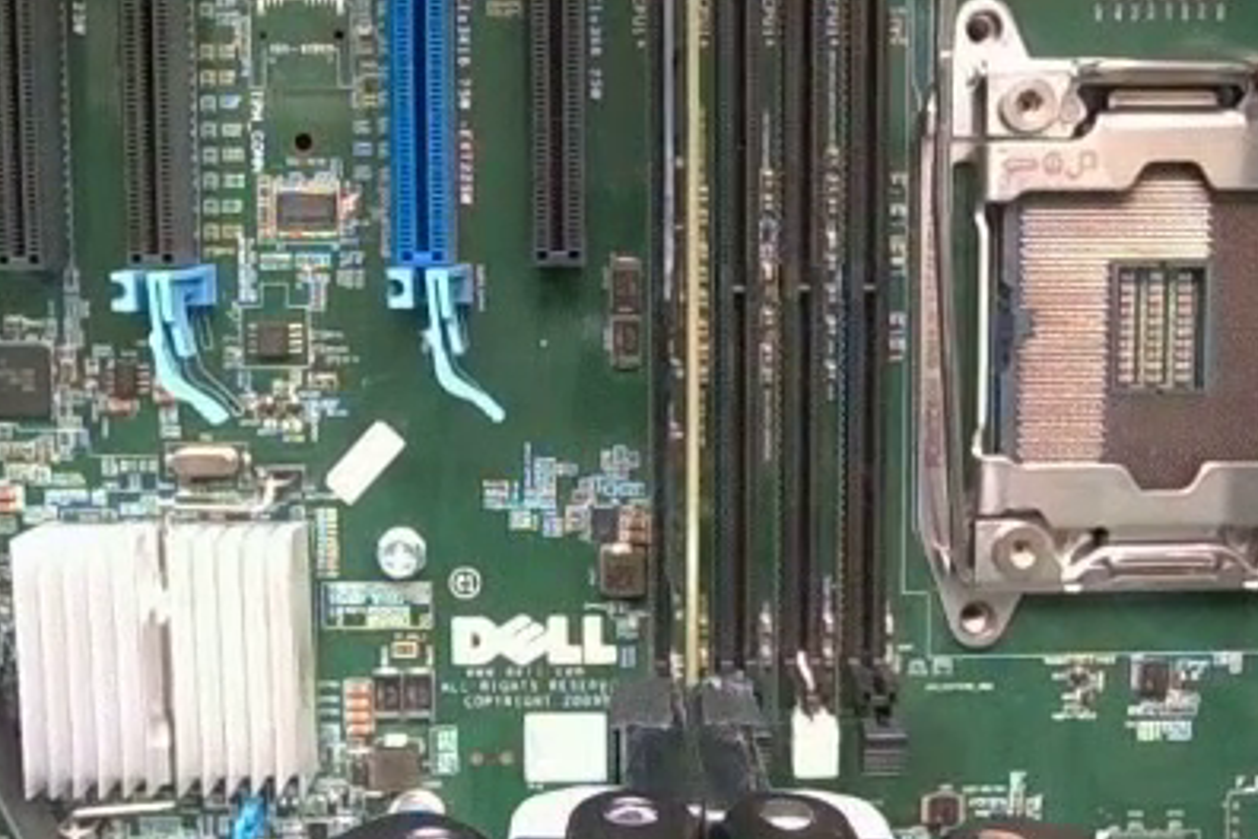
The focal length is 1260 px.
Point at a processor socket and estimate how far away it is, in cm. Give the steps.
Position in the image: (1154, 370)
Edges: (1153, 60), (1157, 588)
Size in the image = sqrt((1157 - 1153)^2 + (588 - 60)^2) = 528 px
True size ≈ 8.5 cm
Depth = focal length * true size / size in the image = 1260 * 8.5 / 528 = 20.3 cm
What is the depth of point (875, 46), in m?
0.20
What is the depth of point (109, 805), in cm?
20.1
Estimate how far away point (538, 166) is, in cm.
19.7
